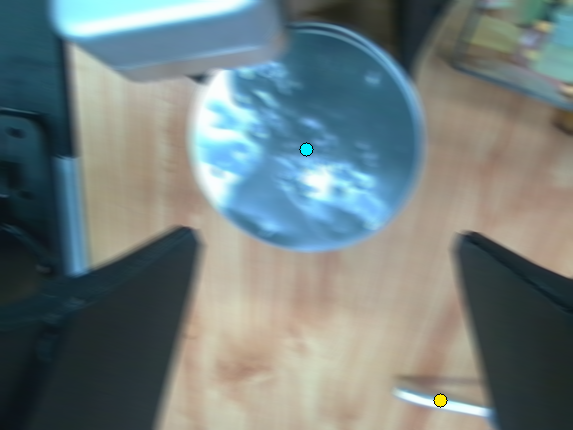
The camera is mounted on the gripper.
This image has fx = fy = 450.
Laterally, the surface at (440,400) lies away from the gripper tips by 8.8 cm to the right.
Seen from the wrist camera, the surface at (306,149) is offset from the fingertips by 0.7 cm to the left.
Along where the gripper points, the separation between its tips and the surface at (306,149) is 3.1 cm.
